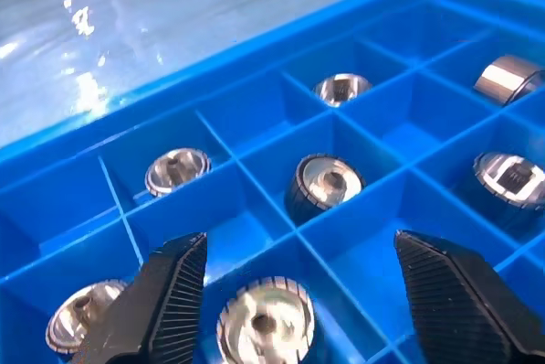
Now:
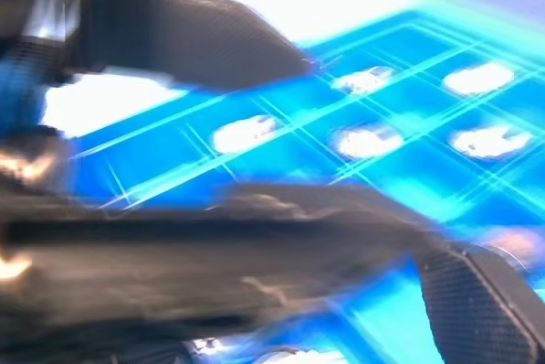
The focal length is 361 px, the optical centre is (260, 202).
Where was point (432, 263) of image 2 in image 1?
on the gripper
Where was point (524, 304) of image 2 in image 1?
on the gripper
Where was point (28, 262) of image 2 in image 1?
out of view
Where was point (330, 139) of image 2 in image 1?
[296, 176]
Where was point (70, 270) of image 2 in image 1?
out of view
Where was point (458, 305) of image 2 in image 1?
on the gripper
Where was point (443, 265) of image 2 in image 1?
on the gripper
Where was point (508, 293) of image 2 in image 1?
on the gripper
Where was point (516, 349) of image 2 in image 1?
on the gripper
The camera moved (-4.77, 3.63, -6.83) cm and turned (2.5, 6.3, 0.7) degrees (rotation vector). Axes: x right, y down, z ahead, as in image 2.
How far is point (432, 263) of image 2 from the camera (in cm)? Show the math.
In image 1: it moves with the camera, so can't triangulate
Depth: about 8.5 cm
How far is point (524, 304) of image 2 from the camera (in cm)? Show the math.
In image 1: it moves with the camera, so can't triangulate
Depth: about 6.4 cm
